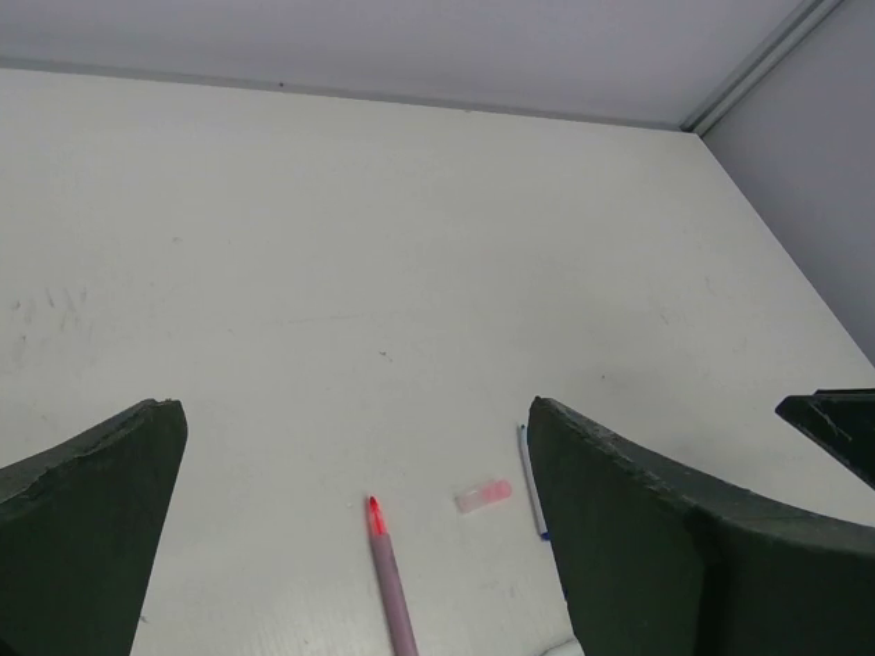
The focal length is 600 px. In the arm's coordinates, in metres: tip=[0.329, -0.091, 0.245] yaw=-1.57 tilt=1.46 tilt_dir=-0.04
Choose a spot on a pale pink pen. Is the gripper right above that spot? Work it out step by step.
Pale pink pen: pixel (380, 537)
Where the gripper would land: (211, 584)
Error right in the image ≈ 0.100 m
Error up in the image ≈ 0.034 m
Image right, in the arm's axes = (cos(yaw), sin(yaw)) = (cos(-1.57), sin(-1.57)) = (0.001, -1.000)
Image up, in the arm's axes = (-sin(yaw), cos(yaw)) = (1.000, 0.001)
Move = error right × image right + error up × image up = 0.100 × (0.001, -1.000) + 0.034 × (1.000, 0.001) = (0.034, -0.100) m
Target = tip + move = (0.329, -0.091) + (0.034, -0.100) = (0.363, -0.191) m
Distance to move = √(0.034² + (-0.100)²) = 0.106 m
Lined up (within 0.02 m)? 0.106 ≥ 0.02, so no
